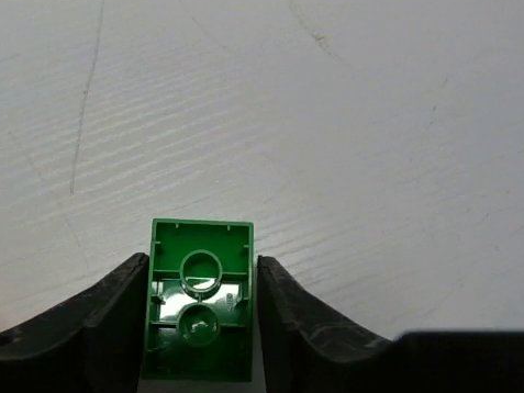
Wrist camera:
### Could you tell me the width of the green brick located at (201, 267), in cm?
3.2 cm

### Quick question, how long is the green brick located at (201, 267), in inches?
1.9 in

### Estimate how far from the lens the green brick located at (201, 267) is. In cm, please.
13.4 cm

